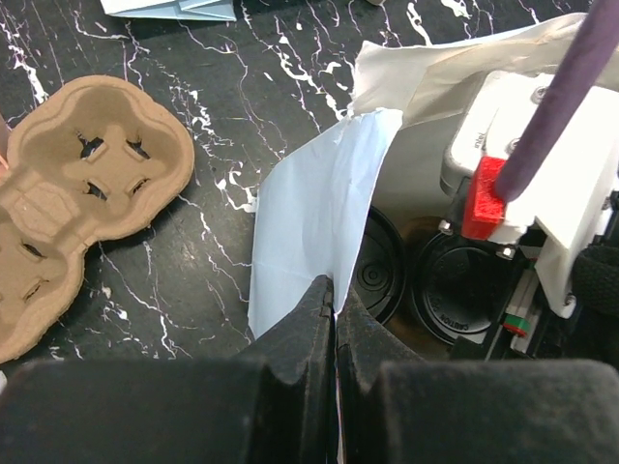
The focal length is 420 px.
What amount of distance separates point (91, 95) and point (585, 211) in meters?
0.320

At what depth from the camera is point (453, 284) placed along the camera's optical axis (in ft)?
0.934

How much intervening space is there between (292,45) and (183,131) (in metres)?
0.145

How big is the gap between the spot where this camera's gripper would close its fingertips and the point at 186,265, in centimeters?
23.3

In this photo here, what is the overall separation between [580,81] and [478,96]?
0.051 meters

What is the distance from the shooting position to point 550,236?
0.118 m

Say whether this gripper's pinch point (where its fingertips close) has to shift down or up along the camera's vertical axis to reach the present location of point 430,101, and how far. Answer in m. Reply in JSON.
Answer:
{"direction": "up", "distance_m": 0.070}

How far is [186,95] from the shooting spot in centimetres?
36.7

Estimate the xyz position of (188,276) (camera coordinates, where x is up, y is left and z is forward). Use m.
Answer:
(-0.037, 0.100, 0.353)

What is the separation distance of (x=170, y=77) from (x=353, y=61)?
0.168 metres

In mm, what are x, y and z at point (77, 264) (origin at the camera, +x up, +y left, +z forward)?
(-22, 157, 294)

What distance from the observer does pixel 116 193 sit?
342mm

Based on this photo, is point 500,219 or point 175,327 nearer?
point 500,219

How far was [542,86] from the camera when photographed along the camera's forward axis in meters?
0.127

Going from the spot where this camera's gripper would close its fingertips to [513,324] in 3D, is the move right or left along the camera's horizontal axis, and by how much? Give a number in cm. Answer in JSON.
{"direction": "right", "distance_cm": 6.6}

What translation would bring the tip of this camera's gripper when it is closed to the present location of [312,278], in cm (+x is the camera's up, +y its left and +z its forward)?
(0.3, 0.7, -0.5)

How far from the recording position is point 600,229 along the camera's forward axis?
147mm

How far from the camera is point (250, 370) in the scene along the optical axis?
0.034 m

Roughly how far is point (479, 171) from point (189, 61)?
1.076ft

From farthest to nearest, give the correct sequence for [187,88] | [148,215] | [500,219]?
[187,88], [148,215], [500,219]

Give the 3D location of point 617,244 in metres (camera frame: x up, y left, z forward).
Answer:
(-0.005, -0.119, 0.152)

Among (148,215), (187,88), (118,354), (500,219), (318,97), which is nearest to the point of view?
(500,219)

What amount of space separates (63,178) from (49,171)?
10 millimetres

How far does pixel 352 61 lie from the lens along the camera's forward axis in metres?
0.402

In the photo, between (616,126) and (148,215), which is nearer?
(616,126)

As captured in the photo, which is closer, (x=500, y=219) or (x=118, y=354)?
(x=500, y=219)

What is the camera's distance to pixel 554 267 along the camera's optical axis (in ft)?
0.426
